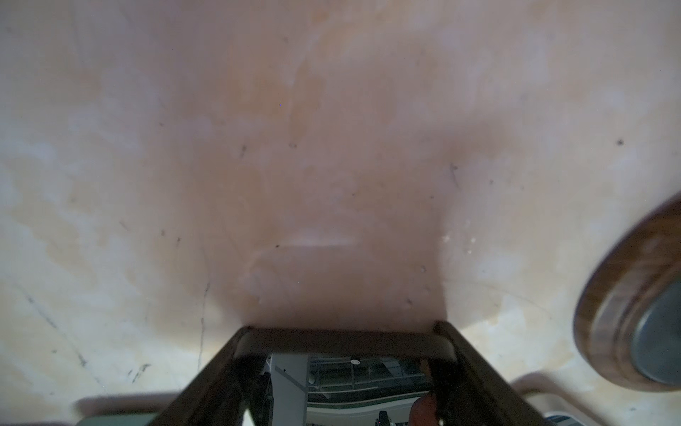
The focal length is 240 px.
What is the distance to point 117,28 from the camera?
0.057m

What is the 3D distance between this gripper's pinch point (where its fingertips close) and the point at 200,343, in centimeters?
5.9

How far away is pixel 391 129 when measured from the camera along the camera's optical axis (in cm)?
6.6

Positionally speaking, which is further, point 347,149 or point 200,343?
point 200,343

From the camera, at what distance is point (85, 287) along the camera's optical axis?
0.086 metres

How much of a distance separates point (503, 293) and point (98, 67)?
0.141 m

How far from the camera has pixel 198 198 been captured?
7.4cm

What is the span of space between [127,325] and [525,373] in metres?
0.170

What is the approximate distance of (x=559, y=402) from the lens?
10.4cm

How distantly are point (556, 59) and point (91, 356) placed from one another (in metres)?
0.191

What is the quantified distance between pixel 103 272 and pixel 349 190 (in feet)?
0.300

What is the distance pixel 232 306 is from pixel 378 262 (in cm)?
5.8

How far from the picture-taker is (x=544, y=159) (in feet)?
0.230

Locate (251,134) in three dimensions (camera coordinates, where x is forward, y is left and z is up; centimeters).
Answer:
(6.7, 2.6, 1.9)

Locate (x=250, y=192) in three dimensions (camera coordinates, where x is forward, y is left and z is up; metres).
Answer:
(0.073, 0.029, 0.004)

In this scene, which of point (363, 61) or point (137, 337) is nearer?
point (363, 61)

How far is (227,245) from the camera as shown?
0.080 meters

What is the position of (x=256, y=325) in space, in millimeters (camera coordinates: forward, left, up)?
(94, 35, -44)

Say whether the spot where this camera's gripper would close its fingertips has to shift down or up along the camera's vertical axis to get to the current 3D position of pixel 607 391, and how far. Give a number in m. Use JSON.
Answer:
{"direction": "down", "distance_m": 0.032}

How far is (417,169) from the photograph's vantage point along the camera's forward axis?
0.071 m

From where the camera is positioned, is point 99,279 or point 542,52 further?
point 99,279

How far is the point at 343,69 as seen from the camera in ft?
0.199

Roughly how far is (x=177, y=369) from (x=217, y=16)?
126mm

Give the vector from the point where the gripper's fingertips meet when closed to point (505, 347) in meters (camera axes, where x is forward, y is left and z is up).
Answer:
(0.006, -0.069, -0.005)

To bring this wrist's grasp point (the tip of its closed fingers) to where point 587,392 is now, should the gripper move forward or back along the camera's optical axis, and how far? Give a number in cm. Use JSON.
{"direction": "forward", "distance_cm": 1.9}
